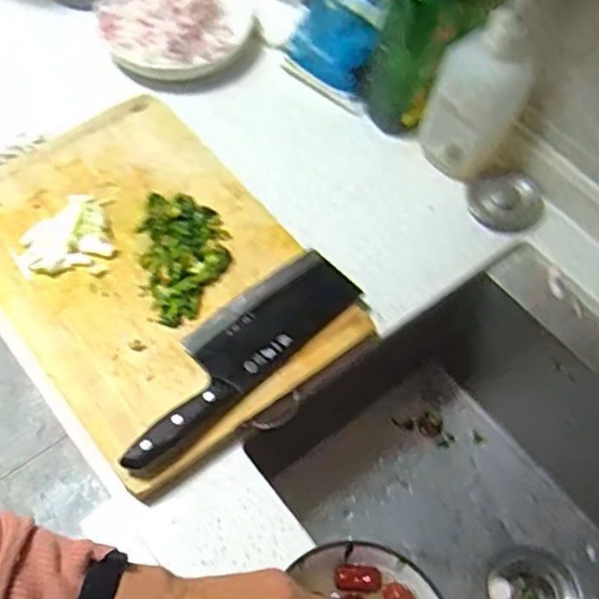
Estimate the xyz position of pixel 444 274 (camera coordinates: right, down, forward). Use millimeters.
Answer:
(152, -23, 696)

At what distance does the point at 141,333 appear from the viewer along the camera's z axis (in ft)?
1.99

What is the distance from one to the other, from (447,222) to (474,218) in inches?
1.52

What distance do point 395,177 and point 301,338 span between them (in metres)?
0.25

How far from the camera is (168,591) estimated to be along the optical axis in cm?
36.6

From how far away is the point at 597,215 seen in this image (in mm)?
710

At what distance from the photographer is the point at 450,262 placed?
706mm

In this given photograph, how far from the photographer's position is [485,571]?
748mm

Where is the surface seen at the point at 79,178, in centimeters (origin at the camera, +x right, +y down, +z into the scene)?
(-24.8, -13.3, 69.6)

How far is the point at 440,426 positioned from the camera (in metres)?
0.83

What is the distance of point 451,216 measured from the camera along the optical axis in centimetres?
74.1

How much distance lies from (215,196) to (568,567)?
612 millimetres

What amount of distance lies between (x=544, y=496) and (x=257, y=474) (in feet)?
1.39

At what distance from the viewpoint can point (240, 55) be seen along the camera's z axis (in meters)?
0.82

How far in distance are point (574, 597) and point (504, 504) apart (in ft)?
0.43

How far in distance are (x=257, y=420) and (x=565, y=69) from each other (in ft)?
1.53

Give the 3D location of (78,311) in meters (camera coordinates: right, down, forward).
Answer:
(-0.225, 0.013, 0.611)

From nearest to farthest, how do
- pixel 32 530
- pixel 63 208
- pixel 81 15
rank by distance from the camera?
pixel 32 530
pixel 63 208
pixel 81 15

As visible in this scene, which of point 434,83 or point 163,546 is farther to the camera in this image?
point 434,83

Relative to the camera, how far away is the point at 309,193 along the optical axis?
74.4 centimetres

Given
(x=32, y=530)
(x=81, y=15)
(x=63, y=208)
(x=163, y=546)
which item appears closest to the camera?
(x=32, y=530)

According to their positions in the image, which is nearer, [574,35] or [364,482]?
[574,35]
